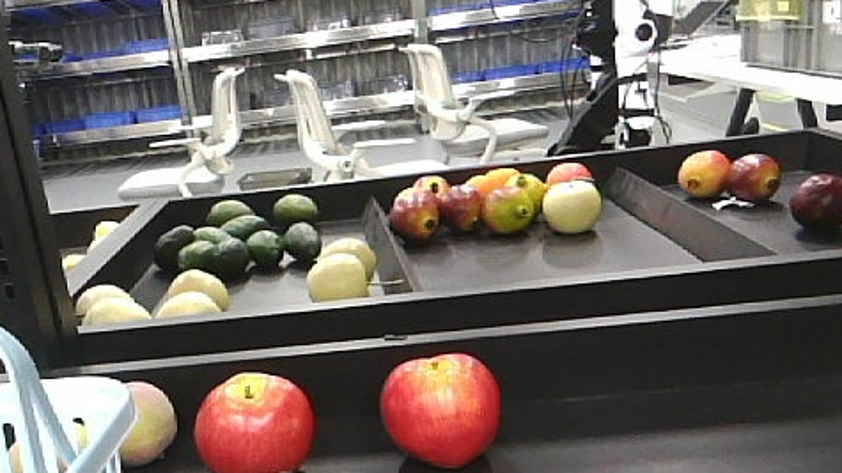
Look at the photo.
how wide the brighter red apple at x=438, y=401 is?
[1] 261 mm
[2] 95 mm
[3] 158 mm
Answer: 2
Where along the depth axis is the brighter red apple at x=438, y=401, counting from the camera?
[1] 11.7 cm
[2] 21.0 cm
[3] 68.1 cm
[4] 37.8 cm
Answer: 3
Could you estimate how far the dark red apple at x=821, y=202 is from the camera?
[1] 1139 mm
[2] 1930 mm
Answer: 1
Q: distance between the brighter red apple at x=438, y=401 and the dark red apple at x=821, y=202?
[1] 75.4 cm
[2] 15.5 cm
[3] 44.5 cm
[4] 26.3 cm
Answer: 1
